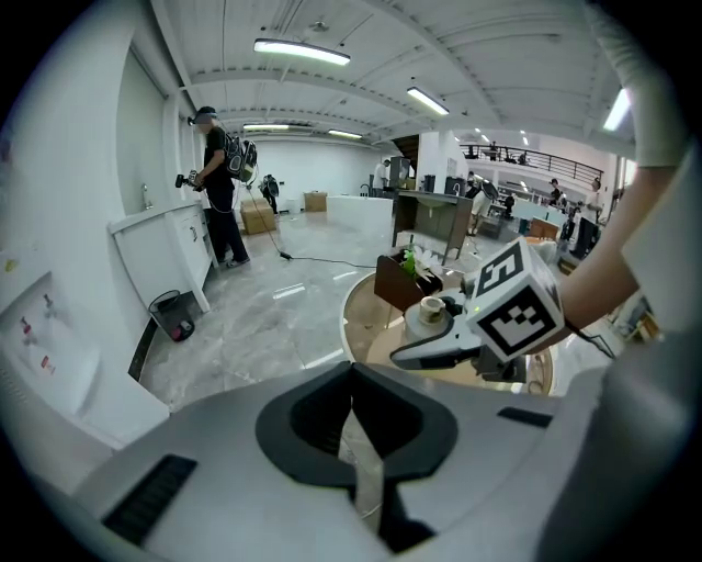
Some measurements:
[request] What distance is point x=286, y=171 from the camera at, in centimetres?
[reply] 491.6 centimetres
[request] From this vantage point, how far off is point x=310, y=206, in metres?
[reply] 5.601 metres
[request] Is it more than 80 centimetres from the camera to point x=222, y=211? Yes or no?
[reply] yes
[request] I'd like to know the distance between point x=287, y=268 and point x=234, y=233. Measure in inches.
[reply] 29.7 inches
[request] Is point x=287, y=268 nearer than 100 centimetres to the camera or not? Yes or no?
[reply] no
